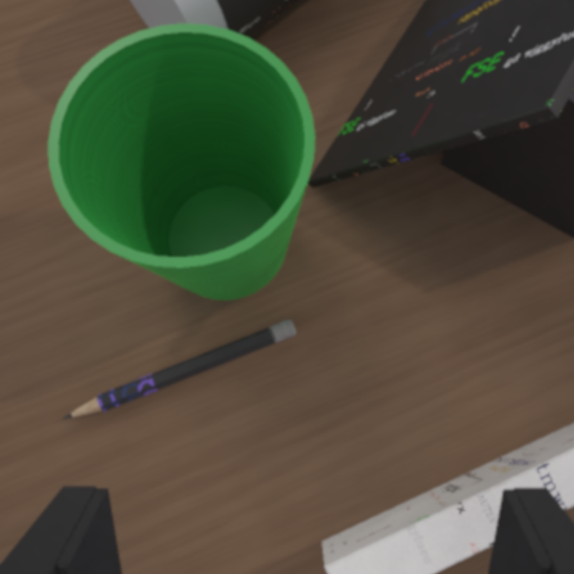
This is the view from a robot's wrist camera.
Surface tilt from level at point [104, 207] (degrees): 82°
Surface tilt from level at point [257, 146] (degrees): 82°
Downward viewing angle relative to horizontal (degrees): 75°
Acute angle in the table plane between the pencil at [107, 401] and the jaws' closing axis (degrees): 23°
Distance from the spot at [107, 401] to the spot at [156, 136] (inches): 4 in
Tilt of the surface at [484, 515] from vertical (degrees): 90°
